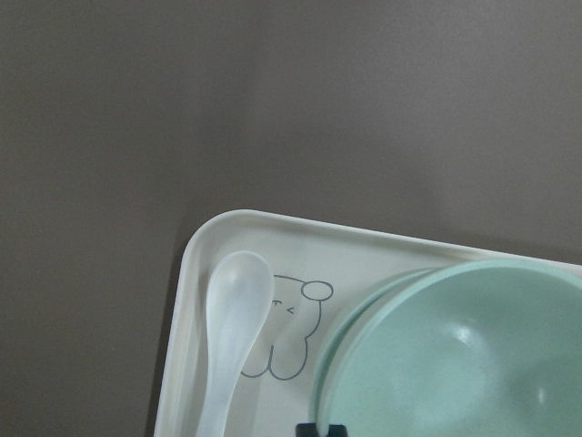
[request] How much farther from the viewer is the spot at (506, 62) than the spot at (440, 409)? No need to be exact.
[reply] Along the optical axis, the spot at (506, 62) is offset behind the spot at (440, 409) by 2 inches.
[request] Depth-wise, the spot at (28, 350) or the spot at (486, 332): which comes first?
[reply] The nearer to the camera, of the spot at (28, 350) and the spot at (486, 332), is the spot at (486, 332).
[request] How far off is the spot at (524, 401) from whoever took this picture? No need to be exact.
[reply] The range from the camera to the spot at (524, 401) is 8 inches.
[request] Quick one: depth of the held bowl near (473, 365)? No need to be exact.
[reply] The range from the camera to the held bowl near (473, 365) is 8 inches.
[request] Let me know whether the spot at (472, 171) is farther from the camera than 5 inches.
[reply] yes
